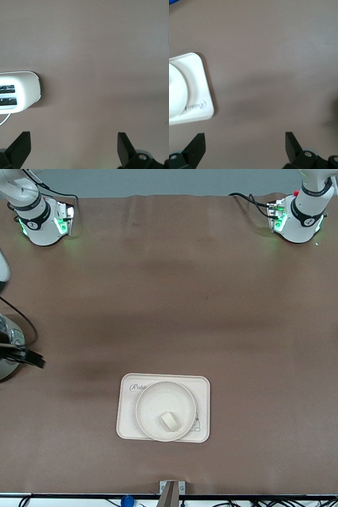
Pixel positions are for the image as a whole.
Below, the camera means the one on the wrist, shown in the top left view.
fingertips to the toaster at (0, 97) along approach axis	34 centimeters
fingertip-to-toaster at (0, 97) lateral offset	Left: 28 centimeters
